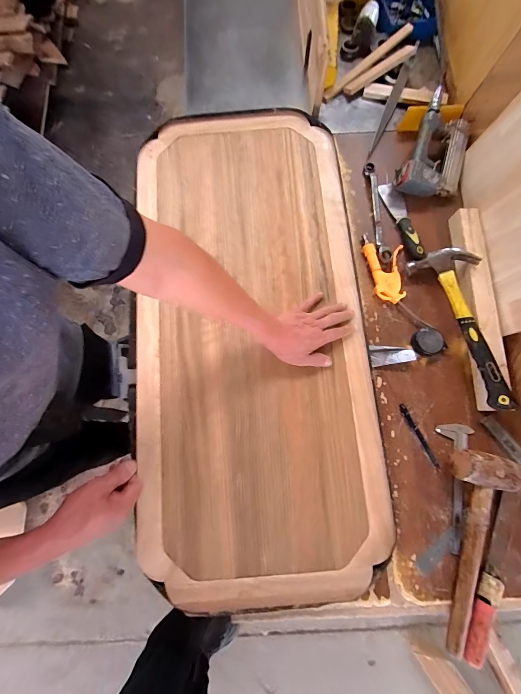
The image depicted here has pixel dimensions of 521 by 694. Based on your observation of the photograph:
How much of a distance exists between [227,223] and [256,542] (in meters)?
0.622

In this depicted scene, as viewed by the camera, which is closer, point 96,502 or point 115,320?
point 96,502

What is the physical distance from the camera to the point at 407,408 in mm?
592

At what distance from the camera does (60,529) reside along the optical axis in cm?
36.9

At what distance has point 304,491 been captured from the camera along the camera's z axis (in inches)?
21.11

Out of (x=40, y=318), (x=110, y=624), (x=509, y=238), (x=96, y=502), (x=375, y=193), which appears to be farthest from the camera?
(x=110, y=624)

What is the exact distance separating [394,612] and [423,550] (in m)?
0.115

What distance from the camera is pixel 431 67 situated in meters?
0.768

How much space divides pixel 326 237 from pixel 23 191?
535 millimetres

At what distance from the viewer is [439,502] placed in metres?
0.555

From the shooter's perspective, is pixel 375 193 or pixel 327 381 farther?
pixel 375 193

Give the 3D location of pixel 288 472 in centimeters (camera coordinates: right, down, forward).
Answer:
(5.0, 23.0, 54.9)

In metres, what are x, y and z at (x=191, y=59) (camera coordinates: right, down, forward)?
(-0.174, -0.733, 0.765)

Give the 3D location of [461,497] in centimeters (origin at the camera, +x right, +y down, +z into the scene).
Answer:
(37.3, 27.9, 55.6)

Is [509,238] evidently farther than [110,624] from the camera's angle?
No

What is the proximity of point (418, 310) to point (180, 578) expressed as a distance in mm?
672

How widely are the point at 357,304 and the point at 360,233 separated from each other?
0.191 metres

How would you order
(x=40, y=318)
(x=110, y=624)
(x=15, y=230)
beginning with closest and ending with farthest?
(x=15, y=230), (x=40, y=318), (x=110, y=624)

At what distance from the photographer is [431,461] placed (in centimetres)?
57.0

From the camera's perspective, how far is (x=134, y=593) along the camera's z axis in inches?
48.76

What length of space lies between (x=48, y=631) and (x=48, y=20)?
273.9cm

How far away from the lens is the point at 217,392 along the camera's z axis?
0.582 meters

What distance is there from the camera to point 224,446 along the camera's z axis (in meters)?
0.562
